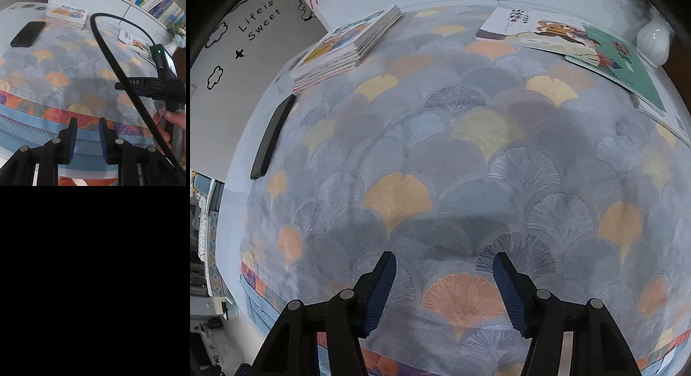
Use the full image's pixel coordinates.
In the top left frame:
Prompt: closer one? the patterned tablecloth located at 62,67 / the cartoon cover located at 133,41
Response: patterned tablecloth

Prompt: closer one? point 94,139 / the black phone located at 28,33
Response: point 94,139

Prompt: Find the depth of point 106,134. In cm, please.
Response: 9.1

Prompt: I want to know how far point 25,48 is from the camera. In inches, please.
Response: 9.5

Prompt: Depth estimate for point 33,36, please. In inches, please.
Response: 10.4

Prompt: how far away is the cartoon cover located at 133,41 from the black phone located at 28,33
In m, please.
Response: 0.493

